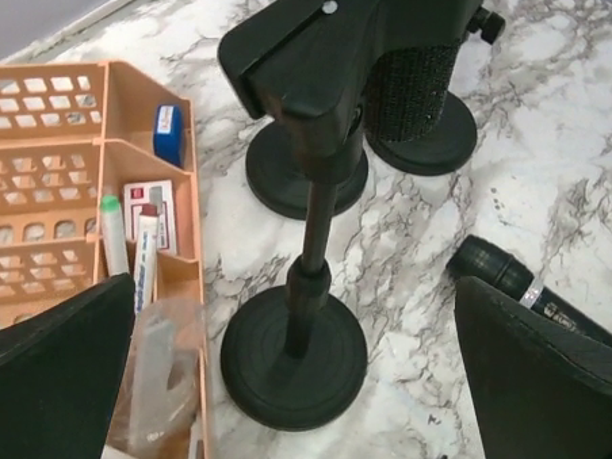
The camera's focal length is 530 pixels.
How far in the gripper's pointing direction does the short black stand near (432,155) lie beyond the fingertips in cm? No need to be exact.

29

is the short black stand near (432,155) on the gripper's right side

yep

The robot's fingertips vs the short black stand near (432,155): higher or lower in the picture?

lower

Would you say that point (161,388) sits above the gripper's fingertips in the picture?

nope

